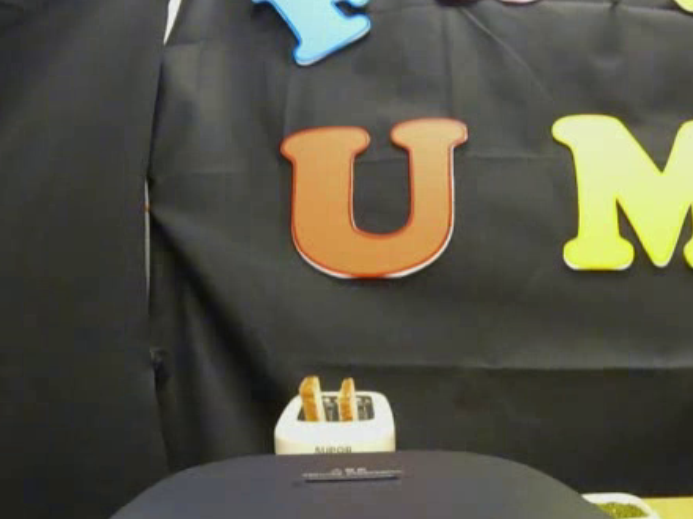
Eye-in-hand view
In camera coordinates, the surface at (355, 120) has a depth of 86.1 centimeters.
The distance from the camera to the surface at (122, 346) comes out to 80.0 centimeters.
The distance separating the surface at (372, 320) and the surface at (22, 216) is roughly 60.6 centimeters.
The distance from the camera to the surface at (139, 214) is 86.8 centimeters.
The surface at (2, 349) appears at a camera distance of 63.5 centimeters.
